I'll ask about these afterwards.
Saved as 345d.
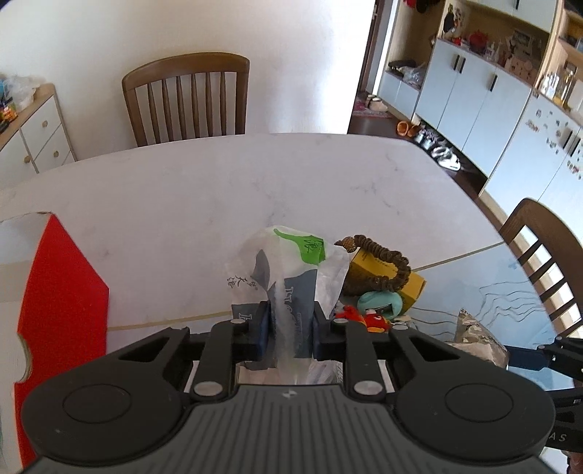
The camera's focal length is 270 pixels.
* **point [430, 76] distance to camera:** 1.807 m
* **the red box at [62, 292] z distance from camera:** 0.139 m
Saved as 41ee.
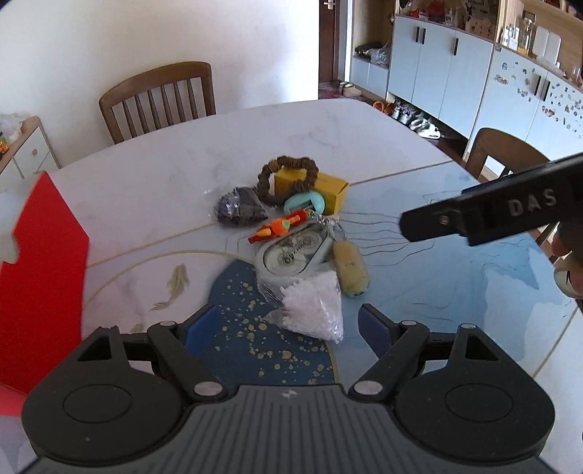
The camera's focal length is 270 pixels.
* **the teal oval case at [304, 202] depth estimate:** 0.250 m
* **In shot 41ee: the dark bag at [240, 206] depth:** 0.261 m
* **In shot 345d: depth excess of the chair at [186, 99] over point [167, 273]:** 0.611 m
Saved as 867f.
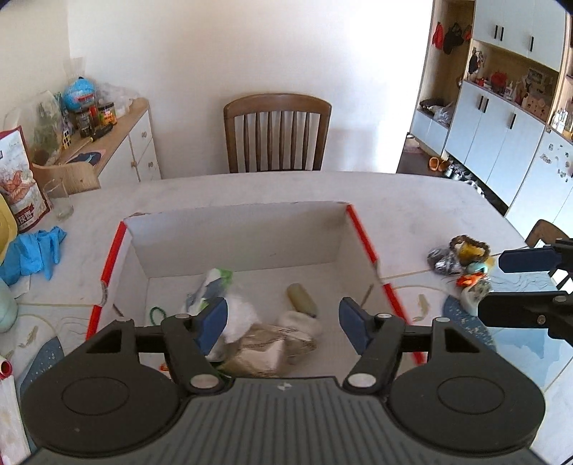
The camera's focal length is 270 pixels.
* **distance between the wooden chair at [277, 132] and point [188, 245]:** 0.924 m
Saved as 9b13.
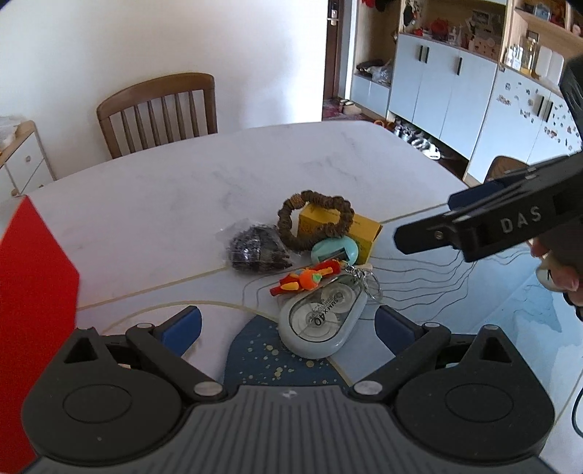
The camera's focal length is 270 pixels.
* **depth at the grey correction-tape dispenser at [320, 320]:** 0.189 m
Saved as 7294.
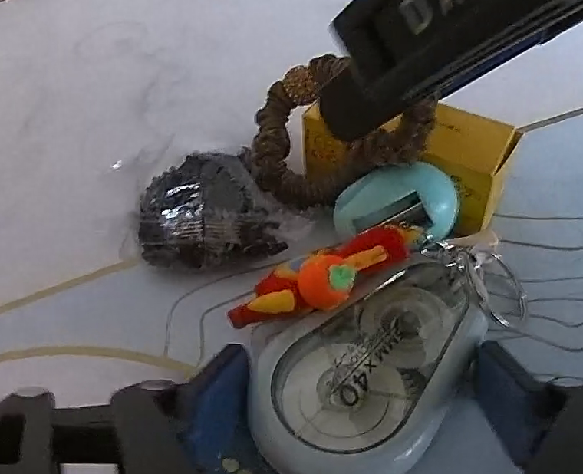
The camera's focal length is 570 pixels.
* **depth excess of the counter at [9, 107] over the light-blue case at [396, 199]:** 0.110 m
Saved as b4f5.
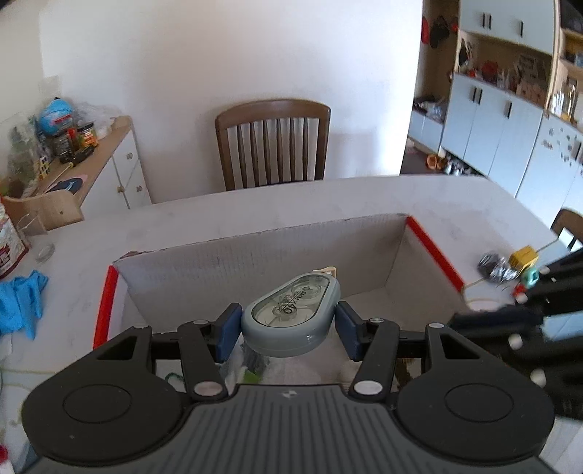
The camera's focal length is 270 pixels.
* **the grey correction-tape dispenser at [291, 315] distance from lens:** 0.137 m
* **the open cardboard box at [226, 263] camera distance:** 0.231 m
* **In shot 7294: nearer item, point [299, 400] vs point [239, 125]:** point [299, 400]
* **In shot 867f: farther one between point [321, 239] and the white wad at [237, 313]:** point [321, 239]
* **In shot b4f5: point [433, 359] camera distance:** 0.067 m
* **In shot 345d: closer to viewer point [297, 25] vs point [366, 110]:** point [297, 25]
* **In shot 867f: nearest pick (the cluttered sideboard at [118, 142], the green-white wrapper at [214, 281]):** the green-white wrapper
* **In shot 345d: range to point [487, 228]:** 0.342 m
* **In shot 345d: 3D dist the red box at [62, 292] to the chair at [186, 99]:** 0.939 m
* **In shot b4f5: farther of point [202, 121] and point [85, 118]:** point [202, 121]
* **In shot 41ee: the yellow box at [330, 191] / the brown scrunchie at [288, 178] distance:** 0.044 m
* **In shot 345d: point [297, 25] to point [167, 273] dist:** 1.021 m
